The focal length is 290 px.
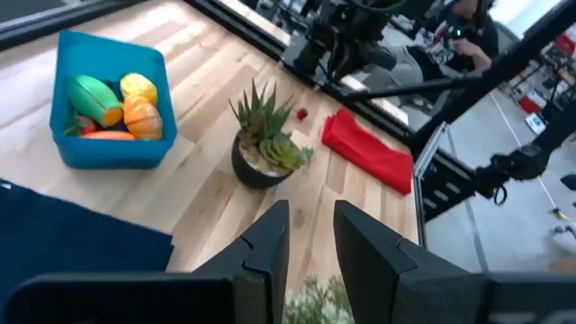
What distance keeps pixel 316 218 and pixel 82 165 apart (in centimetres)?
33.3

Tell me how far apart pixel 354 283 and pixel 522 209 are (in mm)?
4343

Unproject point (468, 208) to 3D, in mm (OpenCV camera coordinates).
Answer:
(1726, 423, 2797)

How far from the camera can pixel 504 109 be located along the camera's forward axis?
514.7 cm

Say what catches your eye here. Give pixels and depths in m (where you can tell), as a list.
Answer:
- carrot (106, 135)
- yellow lemon (138, 87): 0.401 m

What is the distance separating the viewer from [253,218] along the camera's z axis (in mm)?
422

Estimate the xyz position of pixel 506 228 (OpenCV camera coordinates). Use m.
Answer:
(2.200, 0.646, 2.933)

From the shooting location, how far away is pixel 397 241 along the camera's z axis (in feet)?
0.239

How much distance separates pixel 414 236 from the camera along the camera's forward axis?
22.85 inches

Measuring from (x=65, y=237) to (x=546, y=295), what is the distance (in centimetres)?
36.3

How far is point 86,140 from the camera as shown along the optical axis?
1.002ft

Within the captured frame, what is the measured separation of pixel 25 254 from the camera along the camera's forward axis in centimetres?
26.3

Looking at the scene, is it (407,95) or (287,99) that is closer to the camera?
(287,99)

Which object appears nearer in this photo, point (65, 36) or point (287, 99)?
point (65, 36)

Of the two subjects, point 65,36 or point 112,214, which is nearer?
point 112,214

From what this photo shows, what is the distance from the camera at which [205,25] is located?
0.680 m

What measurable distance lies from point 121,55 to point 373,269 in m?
0.478

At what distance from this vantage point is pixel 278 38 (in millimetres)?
820
